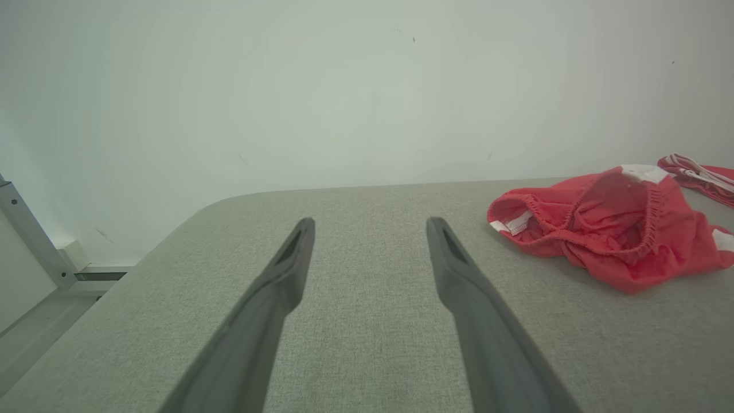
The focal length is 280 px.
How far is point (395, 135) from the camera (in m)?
0.62
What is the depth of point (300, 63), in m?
0.56
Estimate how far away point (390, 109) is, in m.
0.60
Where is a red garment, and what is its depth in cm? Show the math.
Pixel: (612, 218)
Endpoints: (598, 174), (624, 291)
Size in pixels = √((624 - 598)² + (291 - 174)²) = 120 px
Physical size ≈ 10.7 cm
Depth = focal length × physical size / size in pixels = 280 × 10.7 / 120 = 25.0 cm
